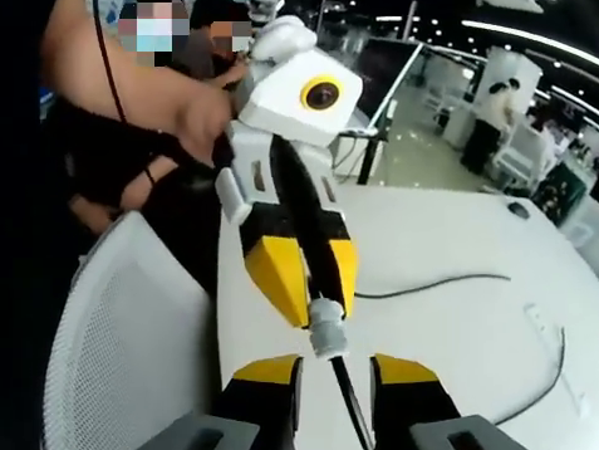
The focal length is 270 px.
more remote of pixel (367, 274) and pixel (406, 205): pixel (406, 205)
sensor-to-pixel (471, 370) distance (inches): 12
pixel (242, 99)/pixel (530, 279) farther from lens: pixel (530, 279)
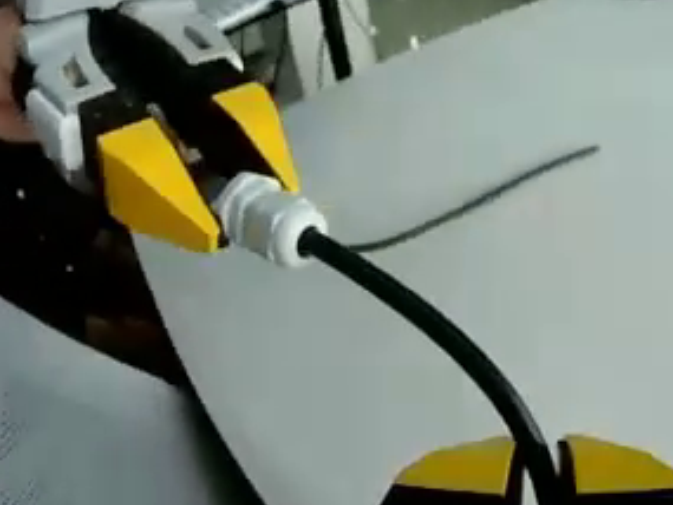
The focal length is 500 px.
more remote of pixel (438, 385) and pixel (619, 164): pixel (619, 164)
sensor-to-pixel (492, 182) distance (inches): 18
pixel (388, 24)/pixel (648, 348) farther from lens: pixel (388, 24)
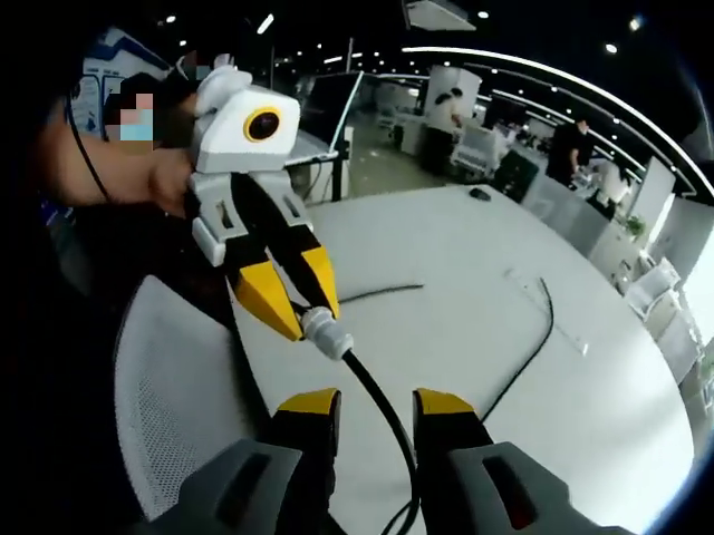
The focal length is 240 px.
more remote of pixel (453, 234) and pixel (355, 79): pixel (453, 234)
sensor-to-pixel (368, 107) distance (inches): 168
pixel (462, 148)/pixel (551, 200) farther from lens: pixel (462, 148)
